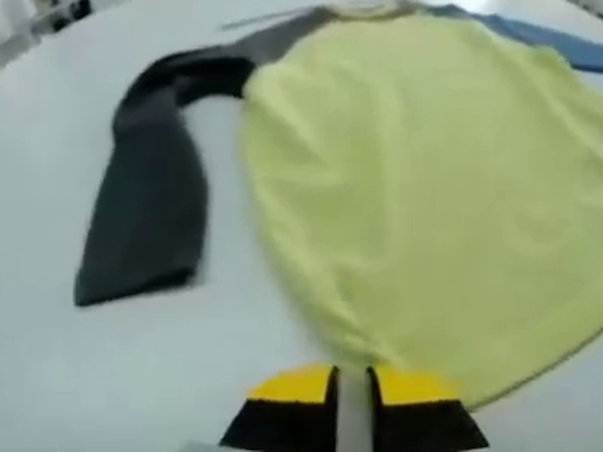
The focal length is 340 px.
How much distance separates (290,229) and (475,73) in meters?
0.219

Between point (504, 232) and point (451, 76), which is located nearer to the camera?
point (504, 232)

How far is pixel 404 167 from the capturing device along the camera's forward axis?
0.195m

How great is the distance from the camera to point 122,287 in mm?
168

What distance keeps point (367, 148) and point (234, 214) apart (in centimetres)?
9.0

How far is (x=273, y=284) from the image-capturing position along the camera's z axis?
0.532ft

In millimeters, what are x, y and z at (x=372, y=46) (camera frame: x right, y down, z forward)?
(64, -174, 297)

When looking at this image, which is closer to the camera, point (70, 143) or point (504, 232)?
point (504, 232)

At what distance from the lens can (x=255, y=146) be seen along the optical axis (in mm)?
222

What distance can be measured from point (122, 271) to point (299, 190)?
11.2cm

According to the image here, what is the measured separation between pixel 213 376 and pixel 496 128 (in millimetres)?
233

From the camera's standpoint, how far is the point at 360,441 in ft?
0.374

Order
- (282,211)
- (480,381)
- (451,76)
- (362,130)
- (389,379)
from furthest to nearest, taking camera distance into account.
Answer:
(451,76)
(362,130)
(282,211)
(480,381)
(389,379)

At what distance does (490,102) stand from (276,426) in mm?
260

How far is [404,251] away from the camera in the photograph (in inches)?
6.38

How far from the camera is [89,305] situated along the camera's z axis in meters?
0.166

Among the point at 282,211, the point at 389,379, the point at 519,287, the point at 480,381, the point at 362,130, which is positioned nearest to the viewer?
the point at 389,379

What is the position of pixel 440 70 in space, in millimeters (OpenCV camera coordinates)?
(116, -136, 259)

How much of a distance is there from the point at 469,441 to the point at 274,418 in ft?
0.161

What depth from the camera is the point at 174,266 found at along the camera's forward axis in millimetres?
171

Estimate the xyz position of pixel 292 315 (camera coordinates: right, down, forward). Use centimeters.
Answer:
(-0.5, 4.0, 15.1)

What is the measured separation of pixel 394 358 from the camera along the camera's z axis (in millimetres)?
132

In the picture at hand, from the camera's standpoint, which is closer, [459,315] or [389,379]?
[389,379]
